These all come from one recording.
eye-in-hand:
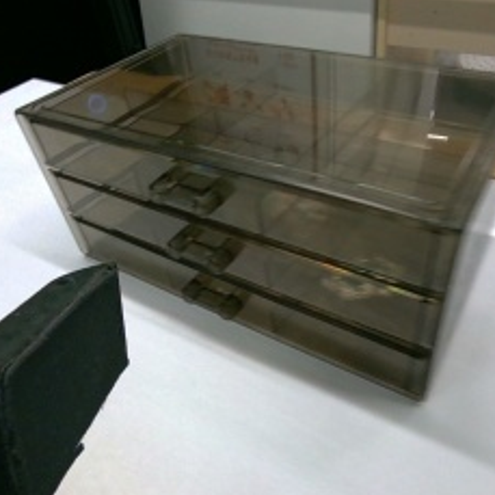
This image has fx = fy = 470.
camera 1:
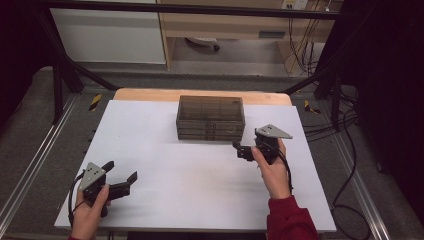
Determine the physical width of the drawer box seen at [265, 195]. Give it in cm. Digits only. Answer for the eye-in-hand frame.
16.0
